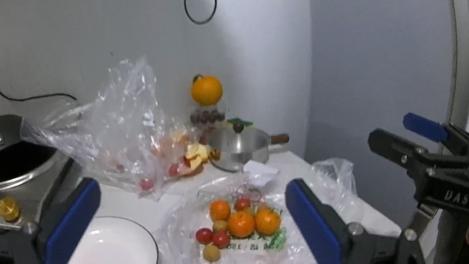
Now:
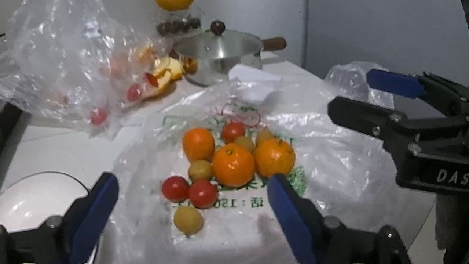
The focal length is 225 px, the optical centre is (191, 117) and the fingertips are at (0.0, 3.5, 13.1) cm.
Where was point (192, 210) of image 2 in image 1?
[214, 248]
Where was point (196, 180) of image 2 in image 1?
[217, 231]
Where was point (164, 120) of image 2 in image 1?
[198, 193]
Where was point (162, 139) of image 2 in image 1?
[197, 205]
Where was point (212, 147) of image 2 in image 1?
[228, 213]
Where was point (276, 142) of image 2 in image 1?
[268, 211]
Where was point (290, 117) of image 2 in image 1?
[281, 196]
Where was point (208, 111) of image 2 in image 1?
[227, 190]
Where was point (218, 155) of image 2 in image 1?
[232, 218]
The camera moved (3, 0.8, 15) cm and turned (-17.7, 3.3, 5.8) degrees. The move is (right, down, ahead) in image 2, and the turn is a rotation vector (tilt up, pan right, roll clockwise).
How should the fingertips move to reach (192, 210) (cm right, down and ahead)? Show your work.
Same point in image 1: (214, 248)
Lens distortion: too large to triangulate
Depth ≈ 19.0 cm
Right of the camera ≈ 0.1 cm
Down from the camera ≈ 8.3 cm
From the fingertips = (right, down, depth) - fingertips = (0.1, 8.3, 19.0) - (0.0, 3.5, 13.1) = (0.1, 4.8, 5.9) cm
Between the fingers? no
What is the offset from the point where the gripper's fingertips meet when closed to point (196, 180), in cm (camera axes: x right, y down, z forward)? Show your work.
Same point in image 1: (217, 231)
Lens distortion: too large to triangulate
Depth ≈ 22.2 cm
Right of the camera ≈ 0.6 cm
Down from the camera ≈ 6.4 cm
From the fingertips = (right, down, depth) - fingertips = (0.6, 6.4, 22.2) - (0.0, 3.5, 13.1) = (0.6, 2.9, 9.1) cm
Between the fingers? no
